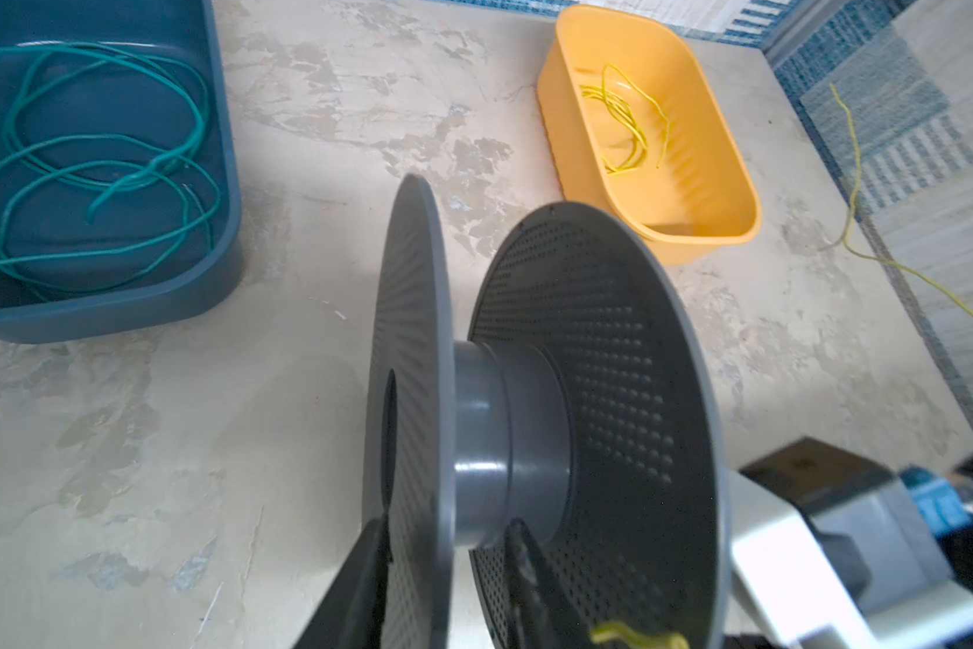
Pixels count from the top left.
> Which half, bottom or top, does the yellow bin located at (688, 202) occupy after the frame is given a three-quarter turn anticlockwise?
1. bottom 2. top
1.
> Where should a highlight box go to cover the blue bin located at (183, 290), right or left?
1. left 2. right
1.
